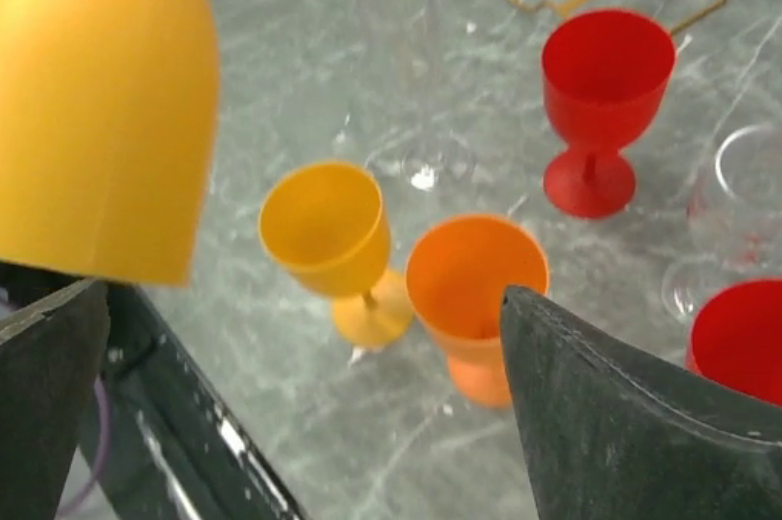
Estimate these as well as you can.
Q: Compute the lateral displacement of the red goblet at x=610, y=51 from the center of the fingertips.
Options: 0.209 m to the left | 0.209 m to the right
A: 0.209 m to the right
Q: remaining end effector advance to the red goblet at x=610, y=51?
Options: 0.477 m | 0.315 m | 0.722 m
A: 0.315 m
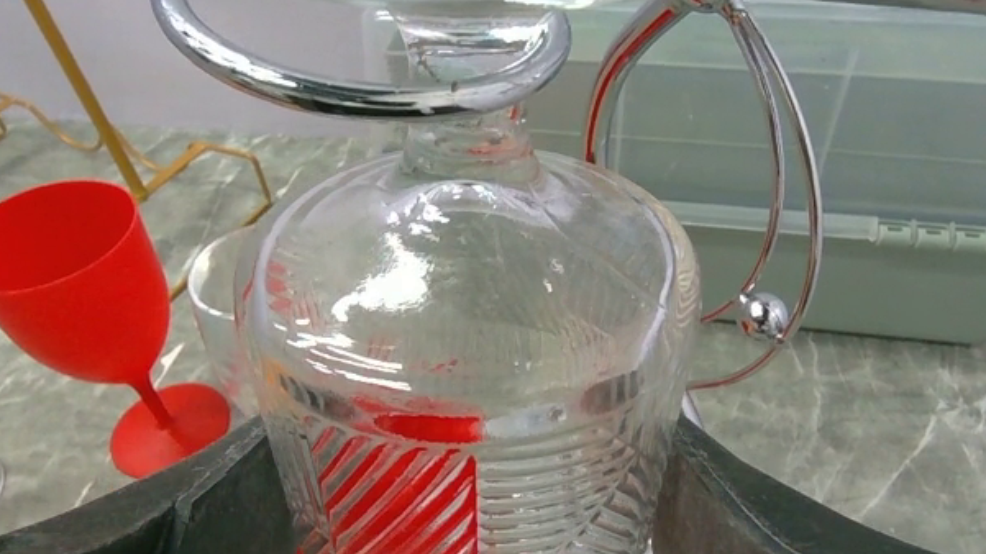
Q: Compute the lateral displacement of the red goblet at x=56, y=231 from the center of the fingertips.
Options: 0.232 m to the left | 0.232 m to the right
A: 0.232 m to the left
Q: remaining end effector advance to the red goblet at x=56, y=231?
Options: 0.408 m | 0.852 m | 0.196 m | 1.778 m
A: 0.196 m
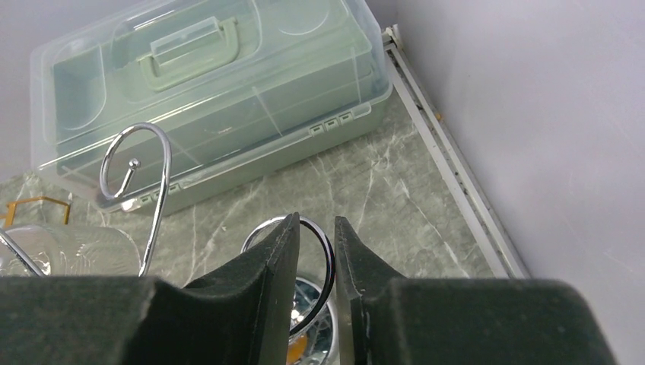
Q: Compute the lateral displacement of the box at x=254, y=75 from the center of the fingertips.
Options: 0.074 m to the left | 0.074 m to the right
A: 0.074 m to the left
Q: remaining end effector advance to the box at x=254, y=75?
Options: 0.228 m | 0.343 m
A: 0.228 m
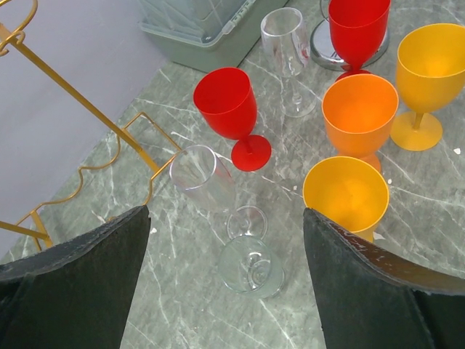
Q: Compute the lateral displacement of the red goblet at x=224, y=98 from the center of the fingertips. Use metres.
A: 0.017 m to the left
Q: remaining end effector advance to the yellow bowl at x=346, y=193?
Options: 0.083 m | 0.048 m | 0.143 m | 0.245 m
A: 0.143 m
